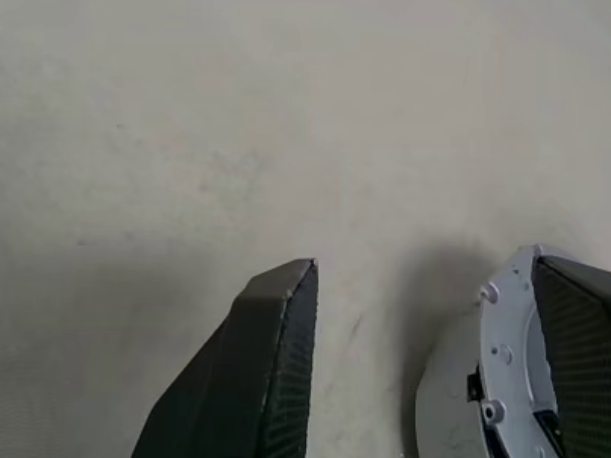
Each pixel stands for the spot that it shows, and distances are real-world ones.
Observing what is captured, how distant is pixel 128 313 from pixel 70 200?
0.092 feet

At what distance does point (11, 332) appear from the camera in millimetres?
117

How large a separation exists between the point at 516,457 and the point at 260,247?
82 millimetres

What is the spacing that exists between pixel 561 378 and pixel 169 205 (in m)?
0.098

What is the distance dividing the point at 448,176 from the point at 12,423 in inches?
6.61

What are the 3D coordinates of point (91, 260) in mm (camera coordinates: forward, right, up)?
(132, -45, -7)

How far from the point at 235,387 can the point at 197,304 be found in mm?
76

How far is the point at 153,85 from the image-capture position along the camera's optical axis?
0.163m

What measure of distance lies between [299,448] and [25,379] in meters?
0.060

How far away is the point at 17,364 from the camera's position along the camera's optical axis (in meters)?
0.116

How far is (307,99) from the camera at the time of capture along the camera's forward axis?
0.198m

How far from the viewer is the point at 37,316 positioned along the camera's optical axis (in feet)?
0.397

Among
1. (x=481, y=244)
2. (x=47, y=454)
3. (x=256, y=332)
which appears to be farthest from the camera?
(x=481, y=244)

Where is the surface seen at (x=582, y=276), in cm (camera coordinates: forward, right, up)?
(8.5, 4.1, -0.7)

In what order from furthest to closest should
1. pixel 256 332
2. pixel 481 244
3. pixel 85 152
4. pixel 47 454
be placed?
pixel 481 244, pixel 85 152, pixel 47 454, pixel 256 332

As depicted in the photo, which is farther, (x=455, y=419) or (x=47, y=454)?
(x=455, y=419)

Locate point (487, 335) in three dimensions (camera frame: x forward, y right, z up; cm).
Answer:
(15.6, 4.8, -2.8)

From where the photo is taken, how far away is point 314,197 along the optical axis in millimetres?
180

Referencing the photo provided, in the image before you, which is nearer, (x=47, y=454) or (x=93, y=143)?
(x=47, y=454)

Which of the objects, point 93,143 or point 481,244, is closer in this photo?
point 93,143

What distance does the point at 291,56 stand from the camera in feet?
0.667

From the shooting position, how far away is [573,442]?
85 millimetres

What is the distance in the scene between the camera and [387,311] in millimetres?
178
